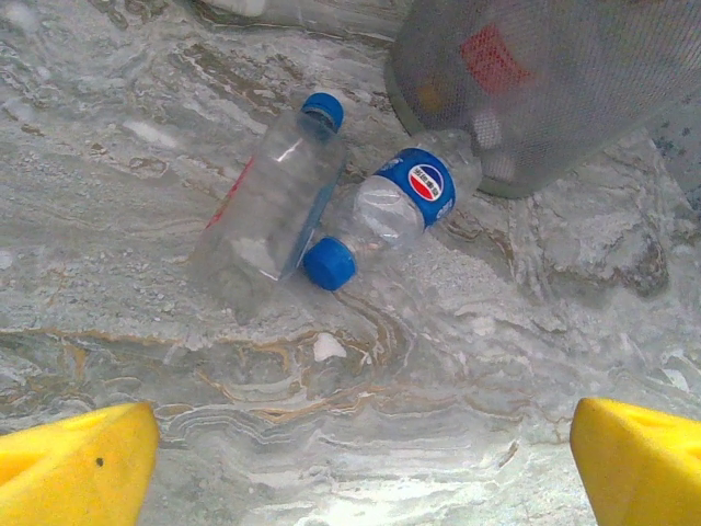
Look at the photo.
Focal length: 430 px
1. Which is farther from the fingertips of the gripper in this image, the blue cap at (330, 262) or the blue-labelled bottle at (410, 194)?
the blue-labelled bottle
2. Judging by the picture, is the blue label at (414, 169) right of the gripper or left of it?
right
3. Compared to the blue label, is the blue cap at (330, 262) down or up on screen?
down
